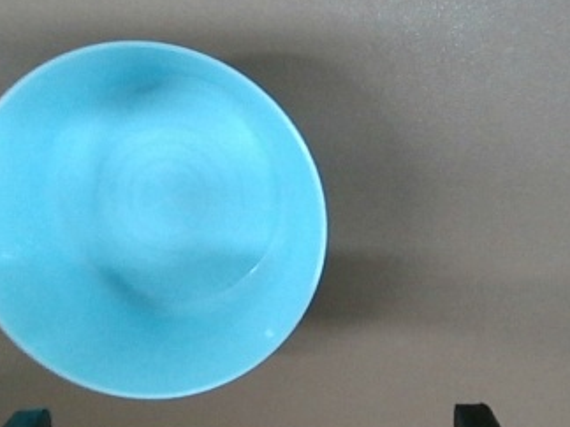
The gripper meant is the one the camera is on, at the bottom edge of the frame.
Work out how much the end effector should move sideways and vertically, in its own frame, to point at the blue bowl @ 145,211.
4.8cm to the left; 3.4cm up
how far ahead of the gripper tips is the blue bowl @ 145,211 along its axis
approximately 10.5cm
